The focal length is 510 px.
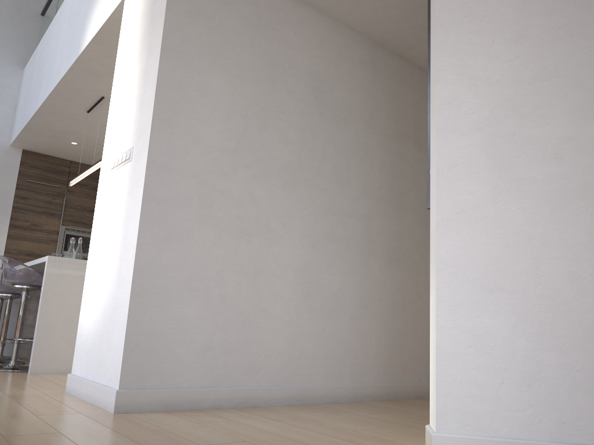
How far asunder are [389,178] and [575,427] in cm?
223

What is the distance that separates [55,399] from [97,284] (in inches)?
23.7

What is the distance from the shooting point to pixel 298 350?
116 inches

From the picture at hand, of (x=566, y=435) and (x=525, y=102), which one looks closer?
(x=566, y=435)

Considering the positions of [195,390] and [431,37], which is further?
[195,390]

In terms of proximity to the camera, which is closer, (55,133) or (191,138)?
(191,138)

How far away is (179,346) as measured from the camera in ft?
8.23

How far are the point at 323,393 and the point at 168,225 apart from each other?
134 centimetres

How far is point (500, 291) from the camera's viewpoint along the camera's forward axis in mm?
1762

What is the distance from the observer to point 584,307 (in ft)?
5.64

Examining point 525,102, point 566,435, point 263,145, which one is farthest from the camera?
point 263,145

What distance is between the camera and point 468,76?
194 centimetres

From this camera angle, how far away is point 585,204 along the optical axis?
1.79 meters

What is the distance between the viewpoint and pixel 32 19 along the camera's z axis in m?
6.89

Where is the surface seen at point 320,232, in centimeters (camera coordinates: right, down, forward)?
(15, 6, 318)

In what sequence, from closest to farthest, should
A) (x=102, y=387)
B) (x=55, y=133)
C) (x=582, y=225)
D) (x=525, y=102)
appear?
(x=582, y=225), (x=525, y=102), (x=102, y=387), (x=55, y=133)

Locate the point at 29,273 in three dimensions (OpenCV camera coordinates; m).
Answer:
(-2.00, 0.38, 3.85)

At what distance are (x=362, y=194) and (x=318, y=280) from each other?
2.31ft

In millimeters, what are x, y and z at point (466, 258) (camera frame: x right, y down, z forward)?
(593, 127, 1798)

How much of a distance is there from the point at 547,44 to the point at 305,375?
2.06 m

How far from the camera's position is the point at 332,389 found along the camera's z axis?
3053 mm

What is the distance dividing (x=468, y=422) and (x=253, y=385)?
4.38ft

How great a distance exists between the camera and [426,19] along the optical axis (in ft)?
11.3
